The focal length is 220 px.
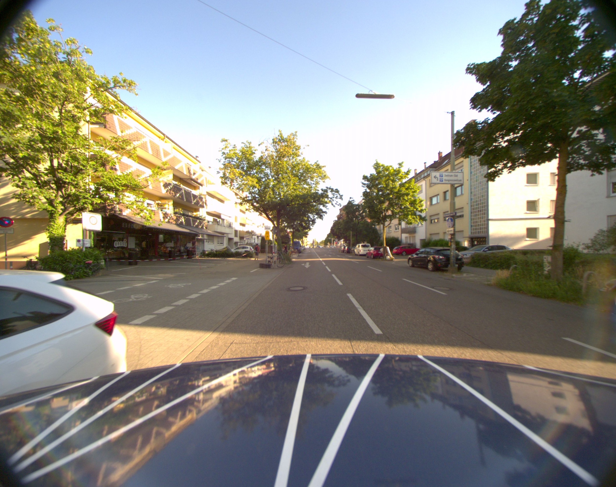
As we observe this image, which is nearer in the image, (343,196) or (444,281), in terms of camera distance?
(444,281)

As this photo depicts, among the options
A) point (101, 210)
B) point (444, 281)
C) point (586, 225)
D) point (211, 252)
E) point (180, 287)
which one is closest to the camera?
point (180, 287)

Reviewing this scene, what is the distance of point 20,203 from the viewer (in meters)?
10.4

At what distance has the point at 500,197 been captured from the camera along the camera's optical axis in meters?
21.7

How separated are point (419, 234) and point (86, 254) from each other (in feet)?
128

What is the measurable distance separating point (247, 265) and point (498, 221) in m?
24.8

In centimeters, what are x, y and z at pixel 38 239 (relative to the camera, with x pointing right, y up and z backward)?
(-1686, 39, -1346)

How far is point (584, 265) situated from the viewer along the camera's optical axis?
9.31m

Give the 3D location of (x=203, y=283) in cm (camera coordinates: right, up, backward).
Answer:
(-465, -166, -955)

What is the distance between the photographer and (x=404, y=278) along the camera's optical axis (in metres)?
10.4

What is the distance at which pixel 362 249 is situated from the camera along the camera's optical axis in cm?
3157

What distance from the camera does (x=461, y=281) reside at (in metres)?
9.79

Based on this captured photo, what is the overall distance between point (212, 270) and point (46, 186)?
28.6 feet

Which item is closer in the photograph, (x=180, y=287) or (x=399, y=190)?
(x=180, y=287)

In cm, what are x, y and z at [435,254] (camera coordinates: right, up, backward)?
(745, -52, -1278)

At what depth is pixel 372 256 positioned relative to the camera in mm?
25489

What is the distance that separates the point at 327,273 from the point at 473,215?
70.6ft

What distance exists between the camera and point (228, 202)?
37.5 metres

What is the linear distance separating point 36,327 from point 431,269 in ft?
48.1

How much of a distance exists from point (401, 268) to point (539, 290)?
8.08m

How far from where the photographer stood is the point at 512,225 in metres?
21.7

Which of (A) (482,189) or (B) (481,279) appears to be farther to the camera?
(A) (482,189)

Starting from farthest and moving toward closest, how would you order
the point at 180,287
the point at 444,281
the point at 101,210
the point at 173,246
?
the point at 173,246
the point at 101,210
the point at 444,281
the point at 180,287
